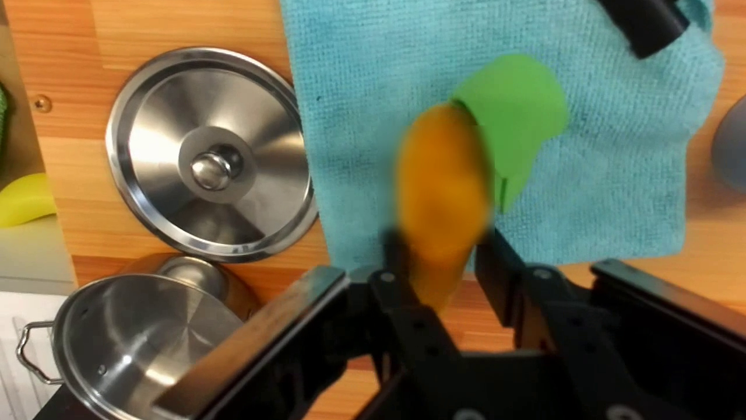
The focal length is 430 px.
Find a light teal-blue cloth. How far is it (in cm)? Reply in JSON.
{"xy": [373, 87], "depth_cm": 17.1}
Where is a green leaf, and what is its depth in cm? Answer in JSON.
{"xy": [518, 111], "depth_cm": 15.3}
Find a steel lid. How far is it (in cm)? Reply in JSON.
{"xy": [175, 117], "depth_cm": 18.6}
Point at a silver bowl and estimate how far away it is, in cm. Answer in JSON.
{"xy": [151, 326], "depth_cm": 21.9}
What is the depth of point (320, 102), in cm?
17.1
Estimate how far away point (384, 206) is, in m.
0.188
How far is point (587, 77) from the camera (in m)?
0.162
